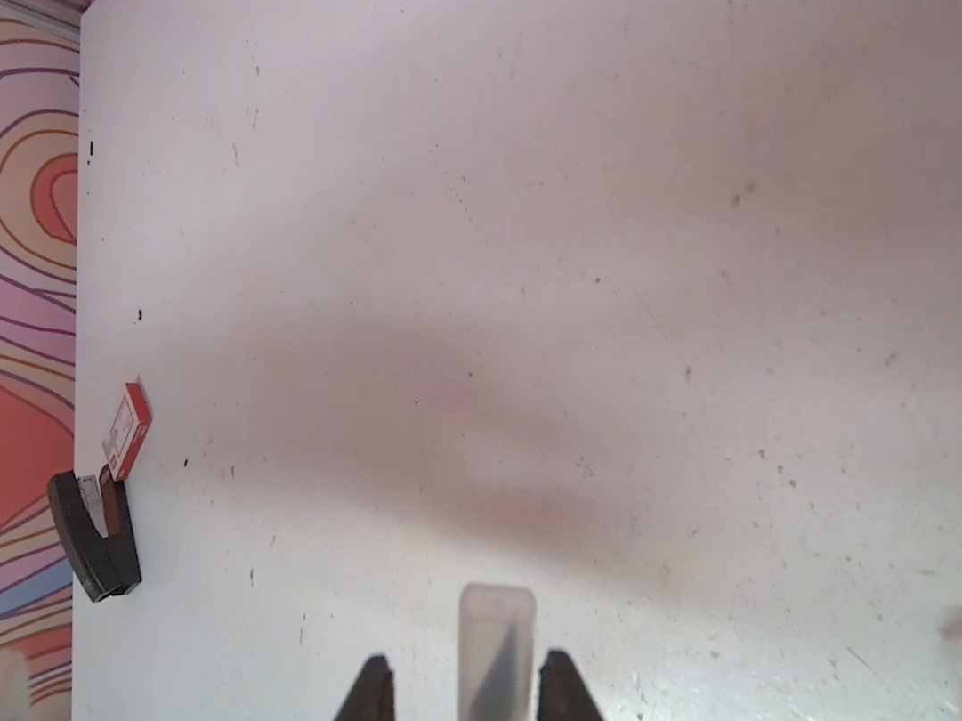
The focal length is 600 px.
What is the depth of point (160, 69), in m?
0.489
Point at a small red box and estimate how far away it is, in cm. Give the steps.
Location: (134, 418)
Edges: (111, 473), (142, 391)
Size in the image = √((142 - 111)² + (473 - 391)²) = 88 px
True size ≈ 7.0 cm
Distance = focal length · true size / size in the image = 600 · 7.0 / 88 = 47.7 cm
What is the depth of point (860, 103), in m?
0.179
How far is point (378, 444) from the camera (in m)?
0.307
